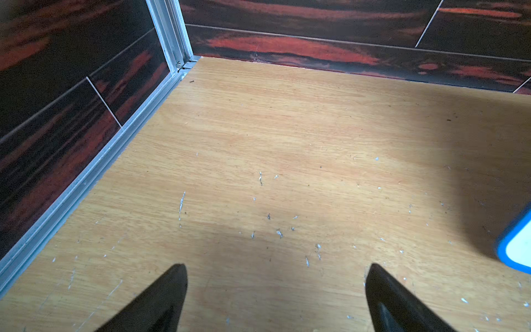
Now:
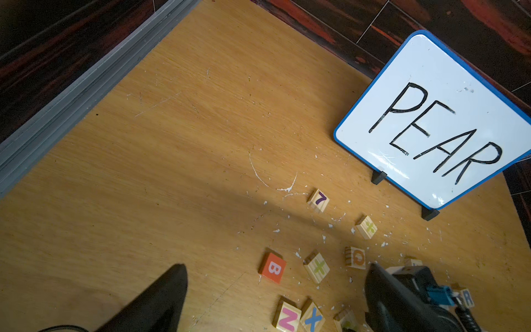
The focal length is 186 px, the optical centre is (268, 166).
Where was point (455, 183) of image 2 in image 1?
out of view
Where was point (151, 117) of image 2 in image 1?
out of view
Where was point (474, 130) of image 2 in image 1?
out of view
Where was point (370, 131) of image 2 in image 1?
out of view
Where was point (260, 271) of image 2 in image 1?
out of view
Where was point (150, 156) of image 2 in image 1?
out of view
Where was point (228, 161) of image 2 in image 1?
out of view
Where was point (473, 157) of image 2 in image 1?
out of view
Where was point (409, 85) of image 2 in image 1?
out of view
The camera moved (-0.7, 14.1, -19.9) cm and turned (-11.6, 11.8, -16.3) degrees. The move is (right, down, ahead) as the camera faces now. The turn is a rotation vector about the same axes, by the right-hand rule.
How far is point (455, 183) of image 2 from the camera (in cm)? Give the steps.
Same point in image 1: out of view, so can't triangulate
Estimated depth ≈ 38.5 cm
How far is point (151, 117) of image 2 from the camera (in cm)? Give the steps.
Same point in image 1: out of view, so can't triangulate
Estimated depth ≈ 29.6 cm
